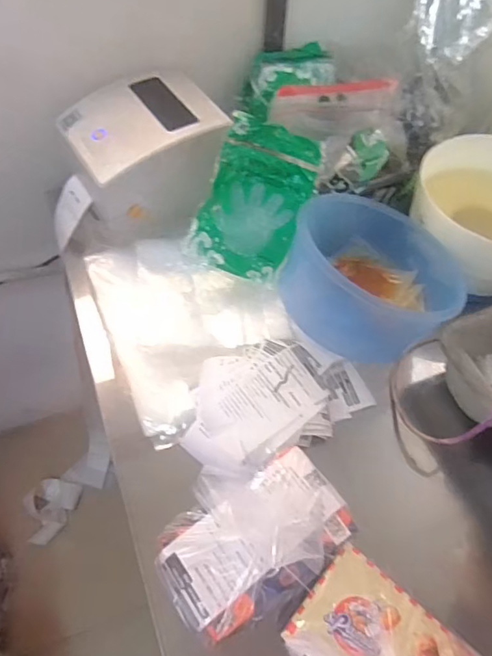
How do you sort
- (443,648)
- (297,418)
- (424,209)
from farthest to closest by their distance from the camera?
(424,209) > (297,418) > (443,648)

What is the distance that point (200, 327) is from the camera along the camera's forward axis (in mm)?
675

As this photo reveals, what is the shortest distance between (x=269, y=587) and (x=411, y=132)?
2.031 ft

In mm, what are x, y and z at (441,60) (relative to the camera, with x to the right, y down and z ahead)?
(242, -330, 595)

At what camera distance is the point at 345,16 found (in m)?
0.798

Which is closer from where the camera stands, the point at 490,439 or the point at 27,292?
the point at 490,439

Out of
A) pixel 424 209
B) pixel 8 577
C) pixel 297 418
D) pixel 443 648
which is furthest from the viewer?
pixel 8 577

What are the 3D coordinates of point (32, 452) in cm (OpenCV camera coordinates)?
(-65.9, 38.2, 150.5)

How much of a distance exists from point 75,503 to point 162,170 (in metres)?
1.105

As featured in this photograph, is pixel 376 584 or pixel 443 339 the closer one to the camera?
pixel 376 584

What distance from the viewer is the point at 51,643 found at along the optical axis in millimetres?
1287

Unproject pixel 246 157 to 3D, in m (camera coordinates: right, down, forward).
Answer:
(0.000, -0.234, 0.661)

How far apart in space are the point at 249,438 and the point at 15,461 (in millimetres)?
1185

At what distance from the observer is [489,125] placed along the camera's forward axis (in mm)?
806

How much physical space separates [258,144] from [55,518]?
3.924 ft

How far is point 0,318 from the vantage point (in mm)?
1305

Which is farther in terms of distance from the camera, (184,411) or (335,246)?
(335,246)

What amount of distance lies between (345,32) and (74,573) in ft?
4.769

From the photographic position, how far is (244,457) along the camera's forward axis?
1.822 feet

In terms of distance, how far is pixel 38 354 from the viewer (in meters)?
1.433

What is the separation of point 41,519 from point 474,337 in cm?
124.3

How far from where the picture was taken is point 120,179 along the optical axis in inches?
25.83

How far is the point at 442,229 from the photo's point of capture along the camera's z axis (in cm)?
64.3
